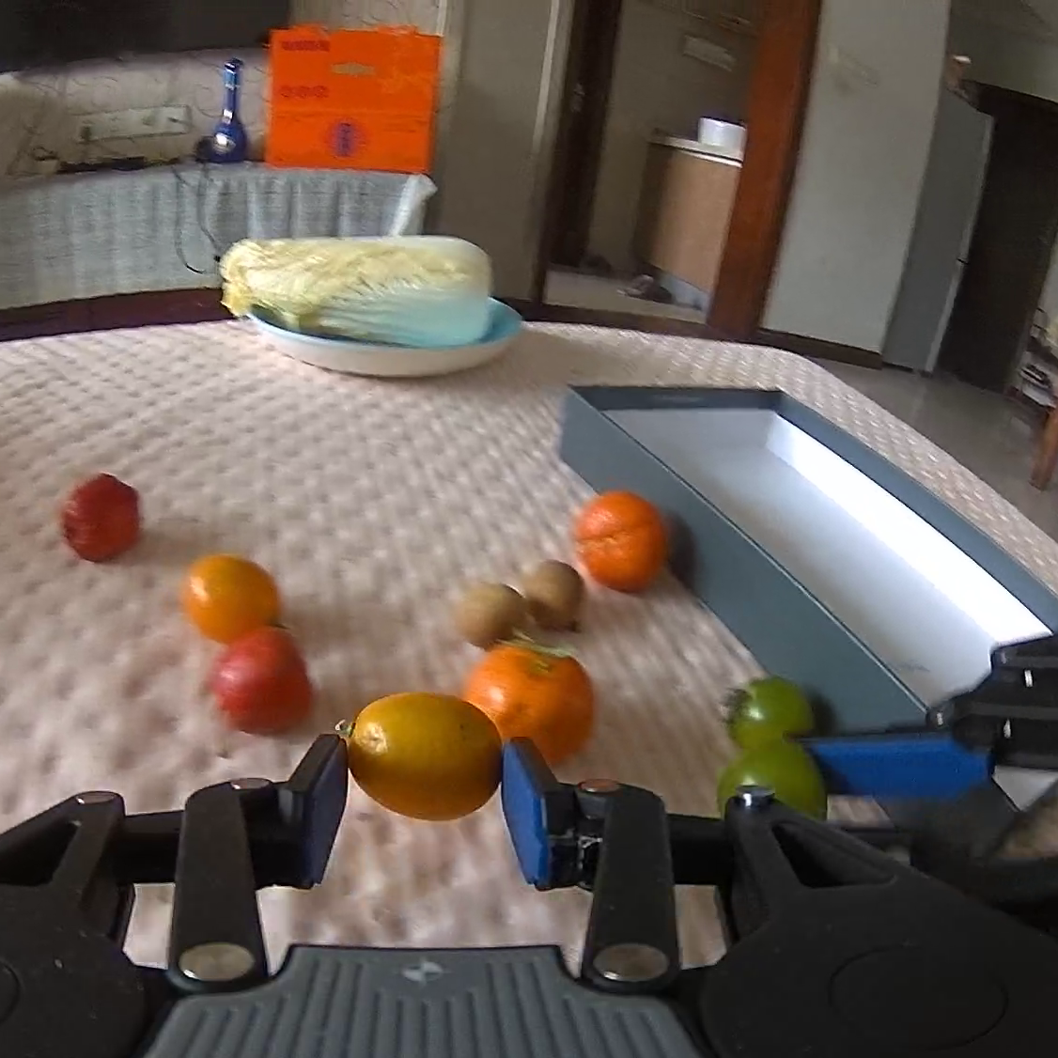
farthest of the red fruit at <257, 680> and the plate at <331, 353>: The plate
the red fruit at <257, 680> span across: 2.9 centimetres
